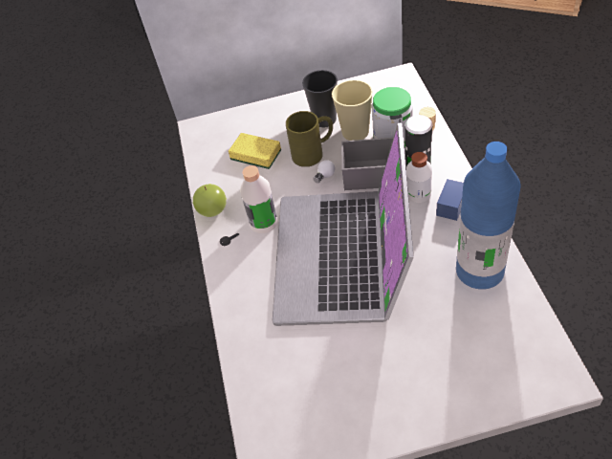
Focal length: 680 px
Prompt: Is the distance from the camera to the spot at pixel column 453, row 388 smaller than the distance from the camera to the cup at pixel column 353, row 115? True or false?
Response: true

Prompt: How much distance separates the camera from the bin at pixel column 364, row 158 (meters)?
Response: 1.5 metres

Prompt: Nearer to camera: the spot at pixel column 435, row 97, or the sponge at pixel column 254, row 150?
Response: the sponge at pixel column 254, row 150

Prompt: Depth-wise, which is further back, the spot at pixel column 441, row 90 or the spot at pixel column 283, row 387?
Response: the spot at pixel column 441, row 90

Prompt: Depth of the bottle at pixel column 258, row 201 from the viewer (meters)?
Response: 1.3 metres

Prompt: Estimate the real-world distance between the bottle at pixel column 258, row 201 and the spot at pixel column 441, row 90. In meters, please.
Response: 1.4 metres

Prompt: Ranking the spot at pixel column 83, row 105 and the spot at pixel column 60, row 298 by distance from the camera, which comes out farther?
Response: the spot at pixel column 83, row 105

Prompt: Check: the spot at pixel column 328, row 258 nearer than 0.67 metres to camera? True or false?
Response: false

